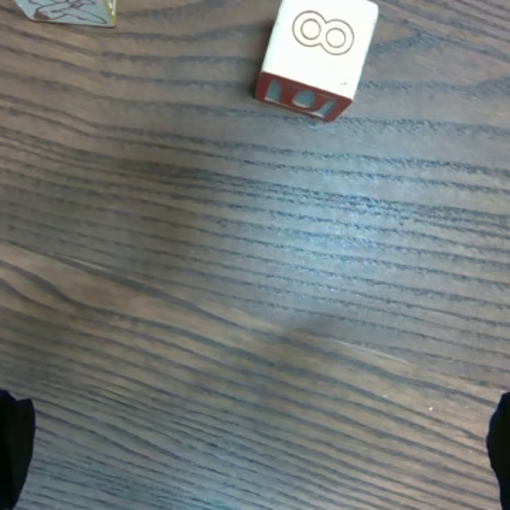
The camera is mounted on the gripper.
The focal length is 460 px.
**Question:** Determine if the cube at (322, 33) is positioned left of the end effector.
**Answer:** No

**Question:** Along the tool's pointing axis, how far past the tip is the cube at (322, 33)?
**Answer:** About 0.084 metres

